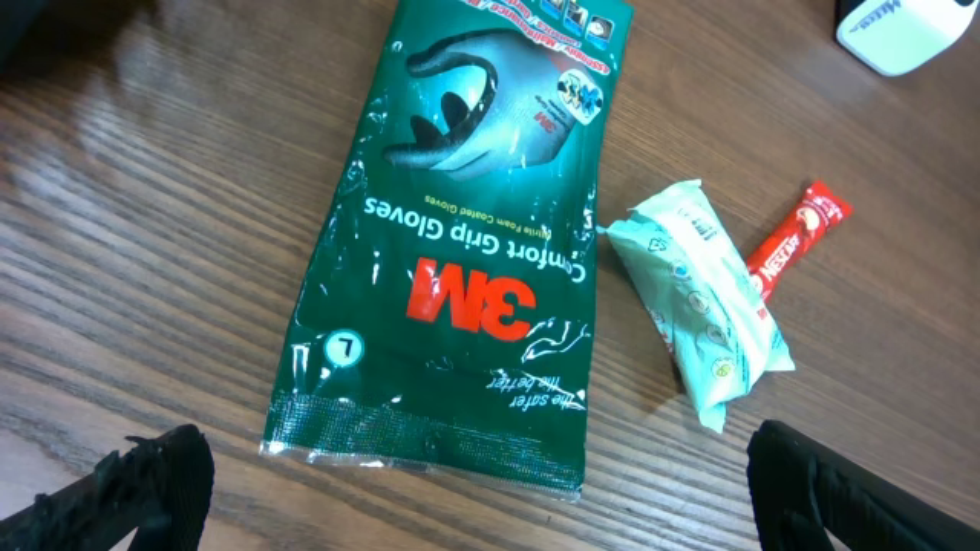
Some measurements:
In a horizontally flipped copy of this photo, which side of the pale green packet @ (671,242) would the green glove pack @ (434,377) be on: left or right?
Right
In a horizontally flipped copy of this photo, which side of the green glove pack would the pale green packet @ (671,242) be on: right or left?
Left
